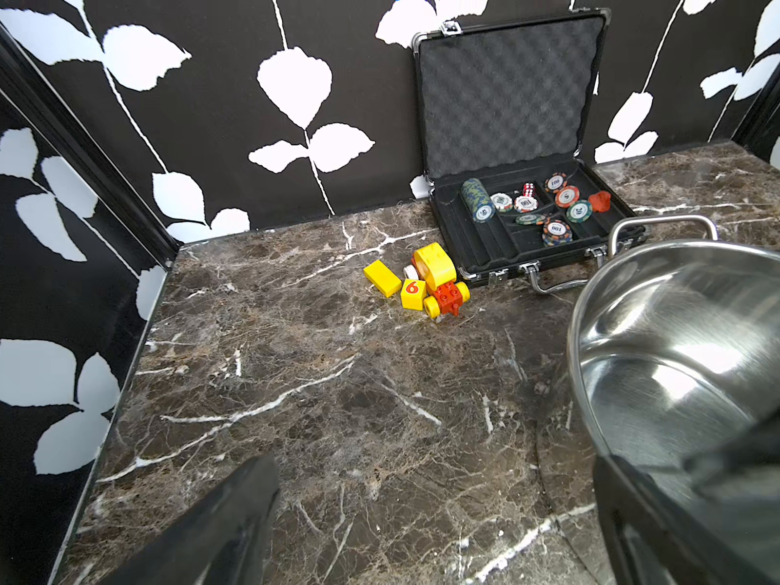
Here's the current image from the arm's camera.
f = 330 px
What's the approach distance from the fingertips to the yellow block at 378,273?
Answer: 380 mm.
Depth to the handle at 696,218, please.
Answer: 300 mm.
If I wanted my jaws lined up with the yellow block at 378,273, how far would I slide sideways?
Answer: 82 mm to the left.
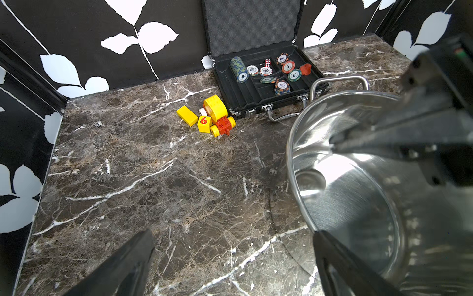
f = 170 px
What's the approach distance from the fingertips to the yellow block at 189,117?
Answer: 357 mm.
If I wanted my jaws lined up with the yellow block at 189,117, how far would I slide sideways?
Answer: 112 mm to the left.
